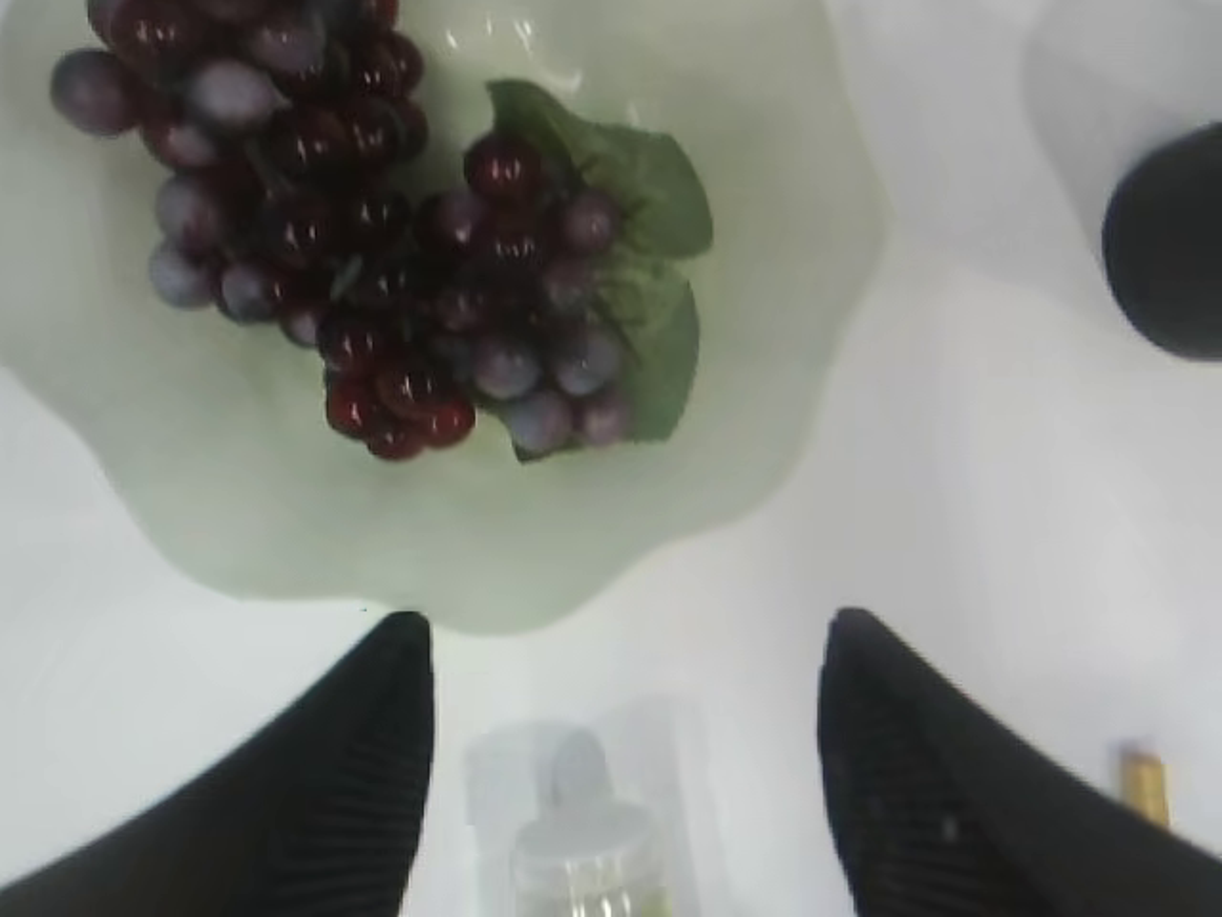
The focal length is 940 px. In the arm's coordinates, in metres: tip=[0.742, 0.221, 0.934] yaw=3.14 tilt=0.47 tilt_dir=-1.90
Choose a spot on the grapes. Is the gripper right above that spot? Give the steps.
Grapes: at (384, 247)
Where the gripper would land: (545, 585)
Offset right in the picture ≈ -0.042 m
Offset up in the picture ≈ 0.083 m
Picture right, in the arm's axes = (cos(yaw), sin(yaw)) = (cos(3.14), sin(3.14)) = (-1.000, 0.002)
Picture up, in the arm's axes = (-sin(yaw), cos(yaw)) = (-0.002, -1.000)
Move = offset right · picture right + offset up · picture up = -0.042 · (-1.000, 0.002) + 0.083 · (-0.002, -1.000) = (0.042, -0.083) m
New position = tip + move = (0.742, 0.221) + (0.042, -0.083) = (0.784, 0.138) m
Distance to move = √(0.042² + (-0.083)²) = 0.093 m
Lined up (within 0.02 m)? 0.093 ≥ 0.02, so no
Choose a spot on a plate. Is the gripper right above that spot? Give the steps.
Plate: at (802, 247)
Where the gripper would land: (545, 585)
Offset right in the picture ≈ 0.072 m
Offset up in the picture ≈ 0.093 m
Picture right, in the arm's axes = (cos(yaw), sin(yaw)) = (cos(3.14), sin(3.14)) = (-1.000, 0.002)
Picture up, in the arm's axes = (-sin(yaw), cos(yaw)) = (-0.002, -1.000)
Move = offset right · picture right + offset up · picture up = 0.072 · (-1.000, 0.002) + 0.093 · (-0.002, -1.000) = (-0.072, -0.093) m
New position = tip + move = (0.742, 0.221) + (-0.072, -0.093) = (0.670, 0.128) m
Distance to move = √((-0.072)² + (-0.093)²) = 0.118 m
Lined up (within 0.02 m)? 0.118 ≥ 0.02, so no
